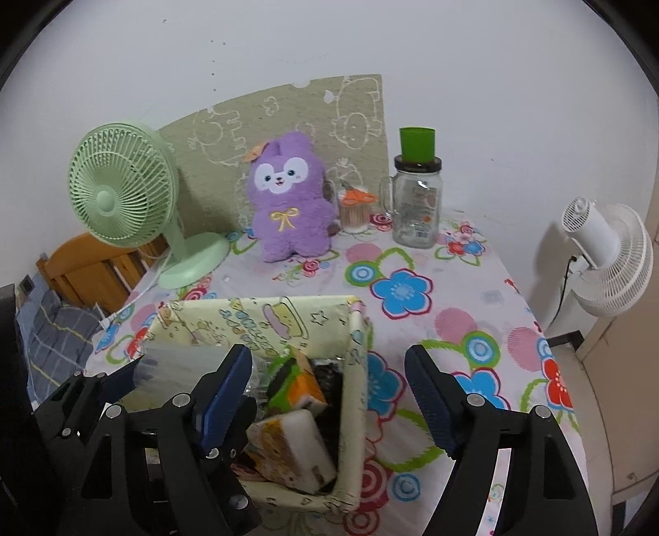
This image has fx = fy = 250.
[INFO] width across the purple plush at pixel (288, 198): 120 millimeters.
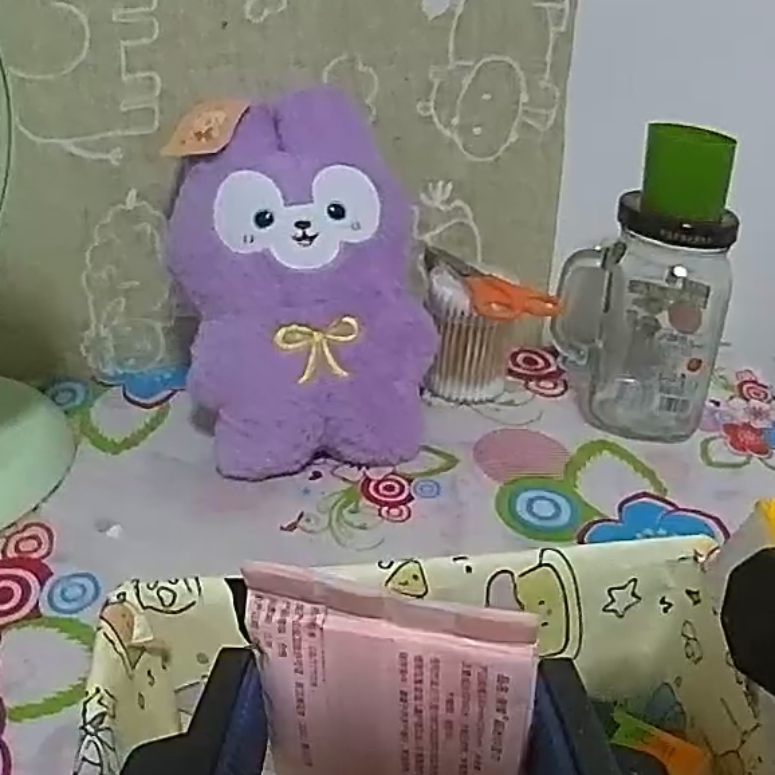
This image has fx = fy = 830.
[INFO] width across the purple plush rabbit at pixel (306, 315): 125 millimeters.
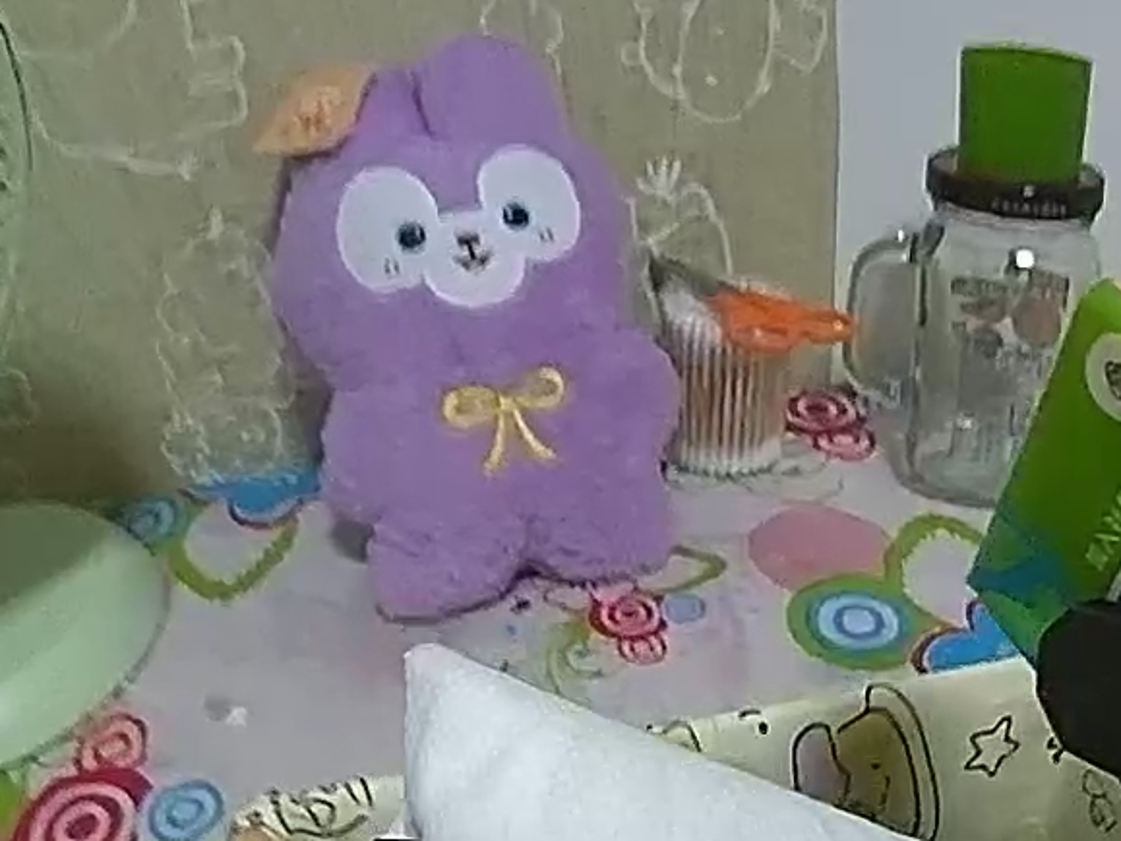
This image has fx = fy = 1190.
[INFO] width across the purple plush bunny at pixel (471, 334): 124 millimeters.
